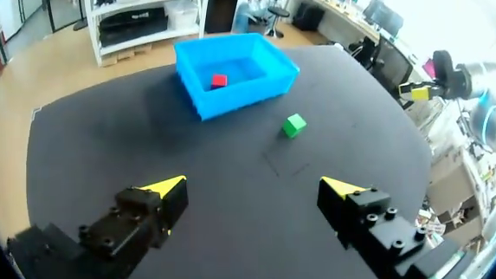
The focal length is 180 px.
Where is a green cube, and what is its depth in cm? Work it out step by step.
Position in the image: (293, 125)
Opposite edges: (284, 134), (301, 117)
Size in pixels = sqrt((301 - 284)^2 + (134 - 117)^2) = 24 px
Actual size: about 4.7 cm
Distance from the camera = focal length * actual size / size in pixels = 180 * 4.7 / 24 = 35.2 cm
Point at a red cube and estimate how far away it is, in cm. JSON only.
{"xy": [219, 81], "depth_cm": 34.9}
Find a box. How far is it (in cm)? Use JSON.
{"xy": [244, 94], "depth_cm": 33.4}
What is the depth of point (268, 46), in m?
0.426
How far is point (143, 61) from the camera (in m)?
1.400
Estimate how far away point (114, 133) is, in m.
0.256
